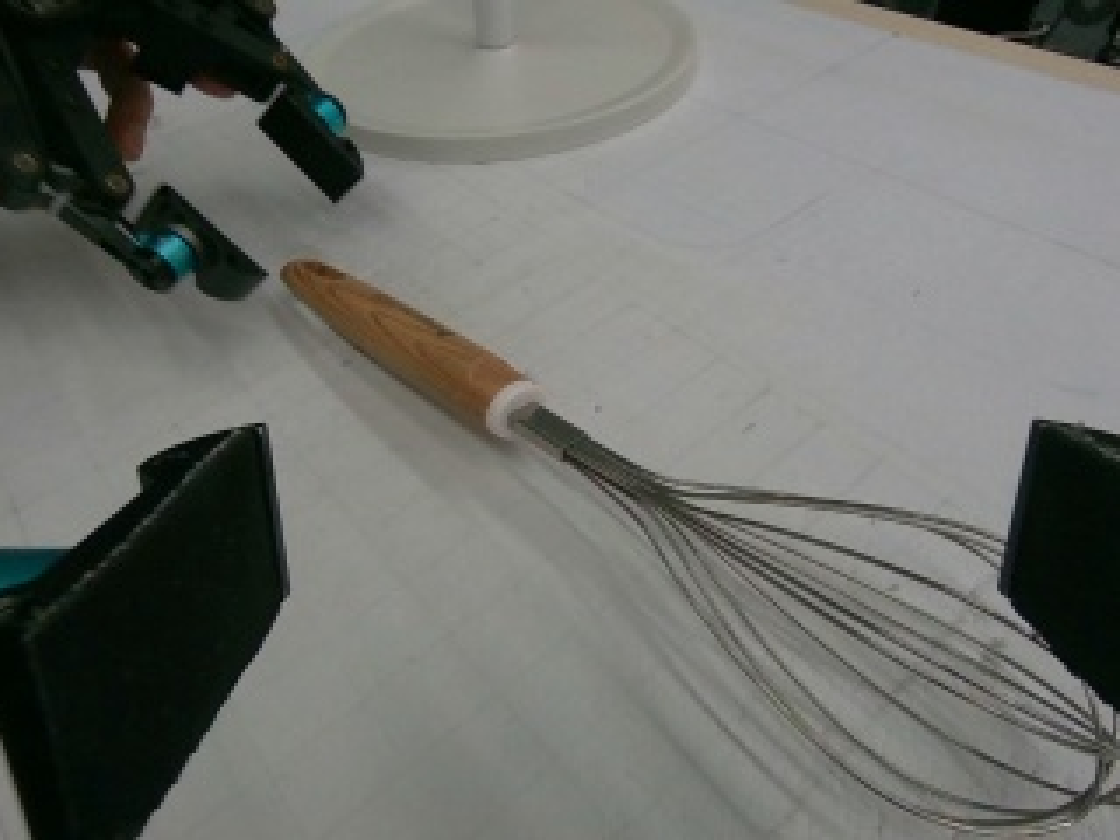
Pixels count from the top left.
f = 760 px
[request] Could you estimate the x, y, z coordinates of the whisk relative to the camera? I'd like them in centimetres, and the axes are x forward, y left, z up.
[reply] [16.6, -7.4, -5.4]
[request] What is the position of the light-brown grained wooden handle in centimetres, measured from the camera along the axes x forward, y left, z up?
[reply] [21.5, 3.6, 1.7]
